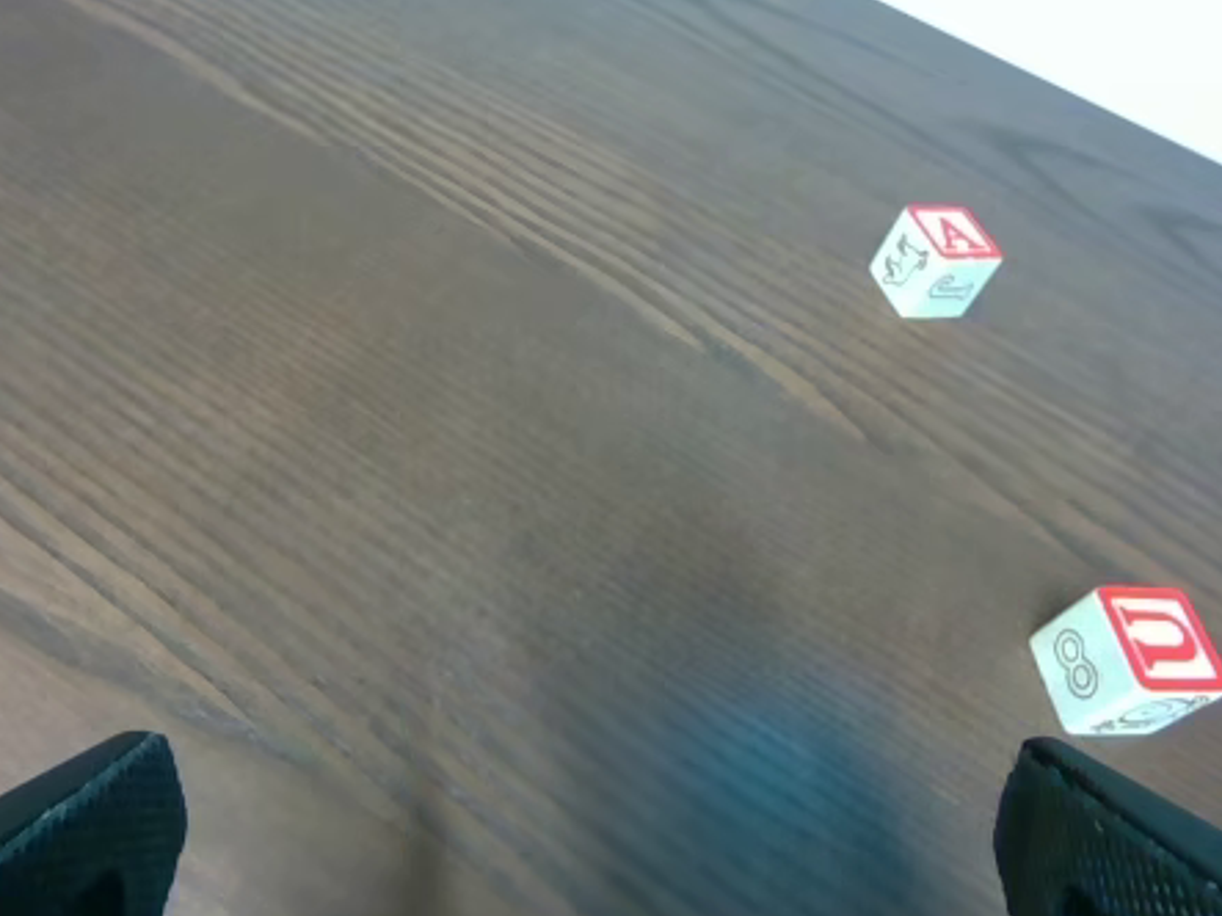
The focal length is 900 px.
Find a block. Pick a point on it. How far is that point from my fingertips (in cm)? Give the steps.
Where the fingertips would meet: pixel (574, 785), depth ≈ 9.5 cm
Block: pixel (1124, 655), depth ≈ 23.0 cm
Forward = object depth − fingertip depth = 23.0 − 9.5 = 13.5 cm
Right of the fingertips ≈ 14.1 cm
Down from the fingertips ≈ 1.5 cm
Distance = √(forward² + right² + down²) = √(13.5² + 14.1² + 1.5²) = 19.6 cm
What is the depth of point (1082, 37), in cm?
49.6
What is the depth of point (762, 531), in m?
0.26
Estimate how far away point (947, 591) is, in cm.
26.6
